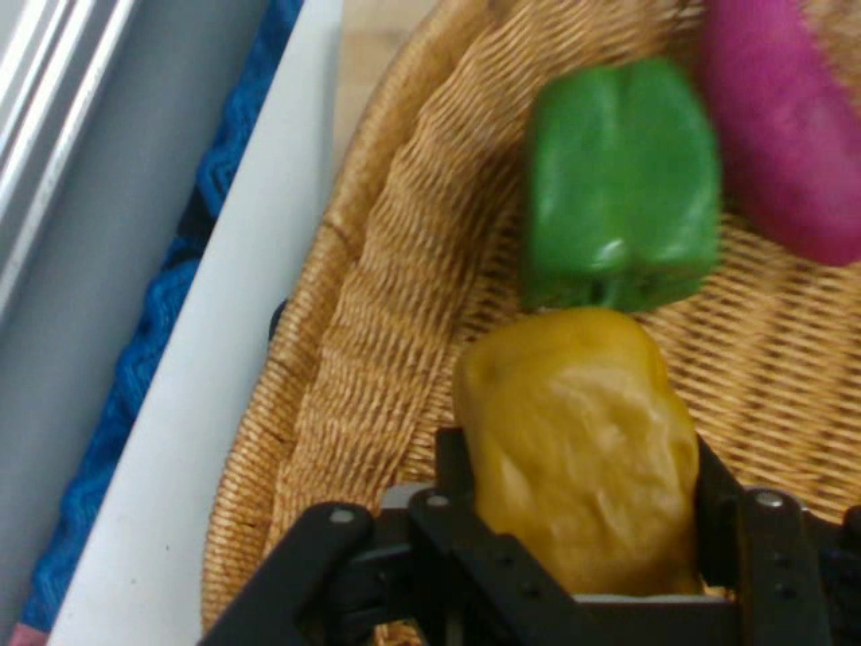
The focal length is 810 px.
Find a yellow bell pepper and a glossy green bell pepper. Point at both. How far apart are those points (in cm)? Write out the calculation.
Yellow bell pepper: at (581, 446), depth ≈ 14.9 cm
Glossy green bell pepper: at (622, 182), depth ≈ 26.1 cm
Difference in the image plane ≈ 7.5 cm
Depth difference = 26.1 − 14.9 = 11.2 cm
Straight-line distance = √(difference in the image plane² + depth difference²) = √(7.5² + 11.2²) = 13.5 cm
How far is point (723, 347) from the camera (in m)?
0.307
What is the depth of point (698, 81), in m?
0.289
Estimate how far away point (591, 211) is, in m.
0.260
